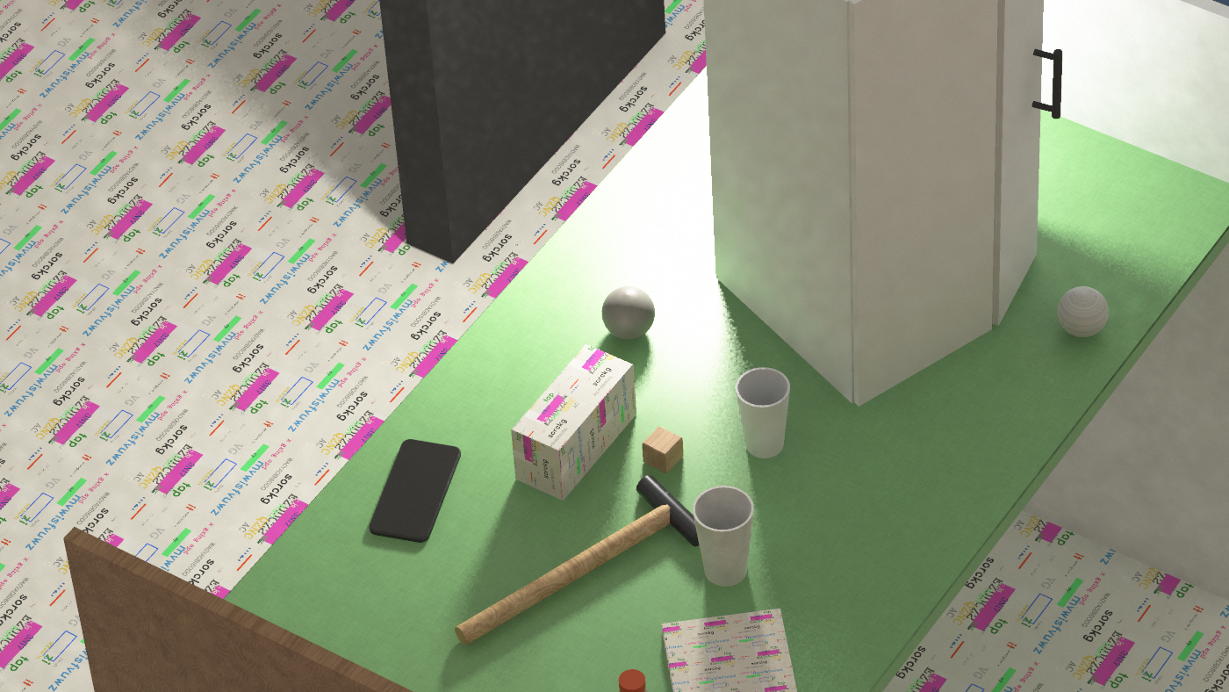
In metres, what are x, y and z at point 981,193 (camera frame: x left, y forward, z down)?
(-0.441, 5.513, -0.183)

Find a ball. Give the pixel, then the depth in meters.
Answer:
[1082, 312], 5.640 meters

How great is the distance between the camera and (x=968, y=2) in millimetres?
5272

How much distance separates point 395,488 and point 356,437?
45.76 inches

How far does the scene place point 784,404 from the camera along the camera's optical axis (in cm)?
550.5

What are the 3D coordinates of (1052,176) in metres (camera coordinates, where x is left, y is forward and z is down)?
(-0.563, 5.884, -0.218)

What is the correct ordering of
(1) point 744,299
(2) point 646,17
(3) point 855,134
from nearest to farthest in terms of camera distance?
1. (3) point 855,134
2. (1) point 744,299
3. (2) point 646,17

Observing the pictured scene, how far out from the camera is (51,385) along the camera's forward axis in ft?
22.34

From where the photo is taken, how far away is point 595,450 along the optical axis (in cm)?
556.3

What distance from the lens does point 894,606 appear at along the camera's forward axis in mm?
5398

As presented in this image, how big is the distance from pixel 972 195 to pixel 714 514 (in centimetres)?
49.9

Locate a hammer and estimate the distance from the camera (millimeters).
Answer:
(588, 559), 5439 millimeters

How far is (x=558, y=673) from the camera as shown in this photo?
5350 mm

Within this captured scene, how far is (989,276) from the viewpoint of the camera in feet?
18.47

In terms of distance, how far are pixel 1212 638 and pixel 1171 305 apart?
2.636 ft

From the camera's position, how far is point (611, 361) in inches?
219.29

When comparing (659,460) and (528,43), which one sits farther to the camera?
(528,43)

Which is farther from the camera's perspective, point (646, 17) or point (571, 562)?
point (646, 17)

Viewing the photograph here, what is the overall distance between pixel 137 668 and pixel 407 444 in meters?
0.55
